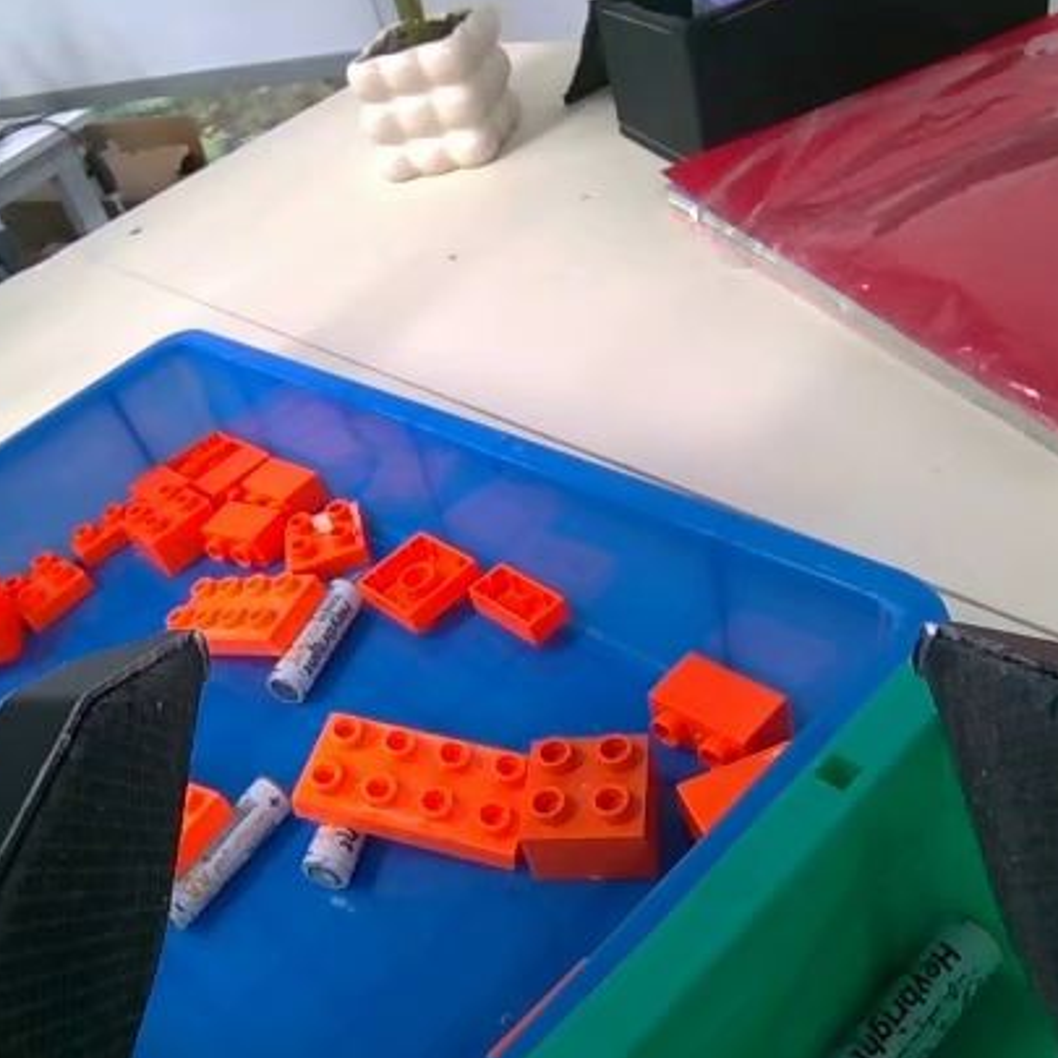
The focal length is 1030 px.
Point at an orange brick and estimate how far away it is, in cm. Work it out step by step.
Position in the image: (393, 782)
Edge pixels: (310, 761), (515, 812)
Apparent span = √((515 − 310)² + (812 − 761)²) = 211 px
Real span ≈ 5.7 cm
Distance = focal length × real span / apparent span = 1030 × 5.7 / 211 = 27.8 cm
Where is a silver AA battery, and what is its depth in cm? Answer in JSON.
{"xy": [317, 643], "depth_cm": 33.6}
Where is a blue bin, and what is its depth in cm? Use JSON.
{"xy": [299, 1001], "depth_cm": 25.3}
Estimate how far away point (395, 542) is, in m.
0.375
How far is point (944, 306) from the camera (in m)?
0.364
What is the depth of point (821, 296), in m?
0.413
